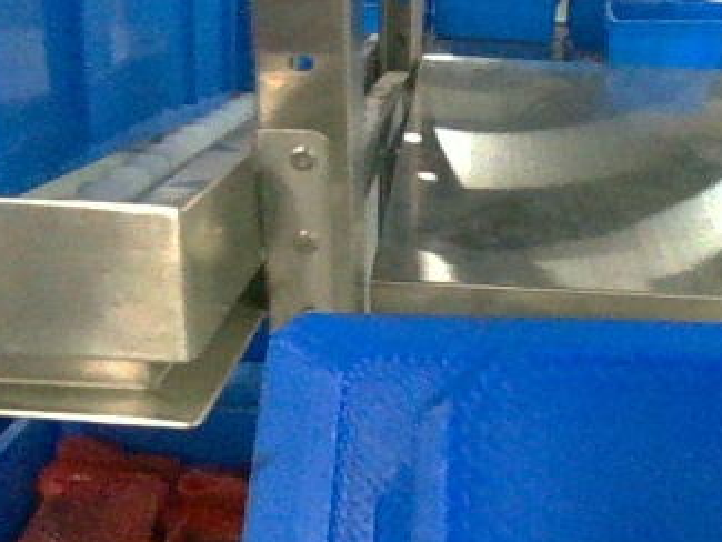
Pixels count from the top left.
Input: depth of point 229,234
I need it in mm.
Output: About 453mm
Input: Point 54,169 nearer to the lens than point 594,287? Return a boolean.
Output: True
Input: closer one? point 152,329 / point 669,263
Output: Point 152,329
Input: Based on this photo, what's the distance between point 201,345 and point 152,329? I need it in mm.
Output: About 27mm
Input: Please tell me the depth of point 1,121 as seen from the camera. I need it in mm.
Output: About 415mm
